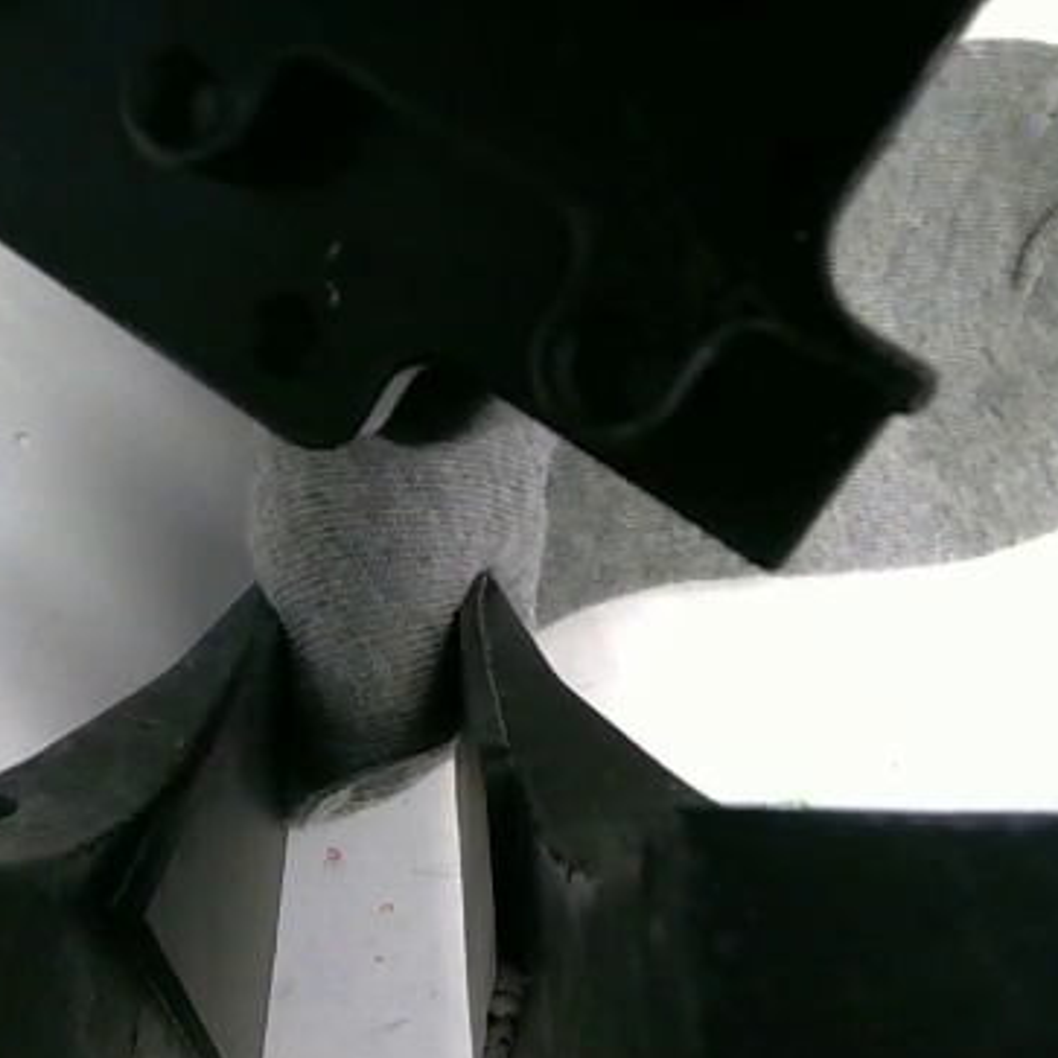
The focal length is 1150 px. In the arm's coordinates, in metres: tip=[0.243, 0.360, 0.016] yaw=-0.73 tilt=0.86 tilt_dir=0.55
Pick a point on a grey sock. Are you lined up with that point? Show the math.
Grey sock: pixel (1018, 243)
Going straight down, the gripper lands at: (376, 599)
Offset right in the image ≈ 0.109 m
Offset up in the image ≈ 0.051 m
Image right, in the arm's axes = (cos(yaw), sin(yaw)) = (cos(-0.73), sin(-0.73)) = (0.745, -0.667)
Image up, in the arm's axes = (-sin(yaw), cos(yaw)) = (0.667, 0.745)
Move = offset right × image right + offset up × image up = 0.109 × (0.745, -0.667) + 0.051 × (0.667, 0.745) = (0.115, -0.035) m
Target = tip + move = (0.243, 0.360) + (0.115, -0.035) = (0.358, 0.325) m
Length of the move = √(0.115² + (-0.035)²) = 0.120 m
Lined up (within 0.02 m)? 0.120 ≥ 0.02, so no
